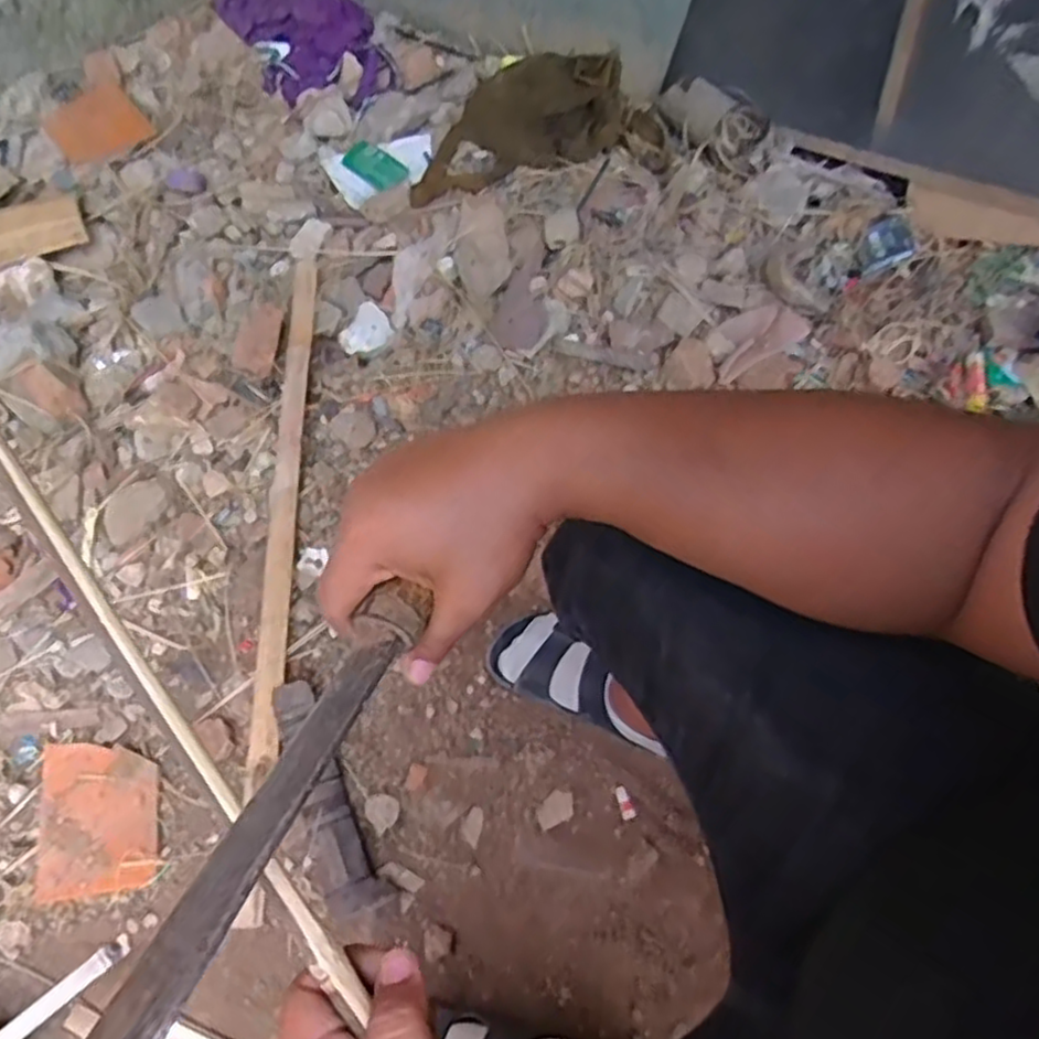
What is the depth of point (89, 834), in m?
0.77
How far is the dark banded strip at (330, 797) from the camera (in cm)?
76.3
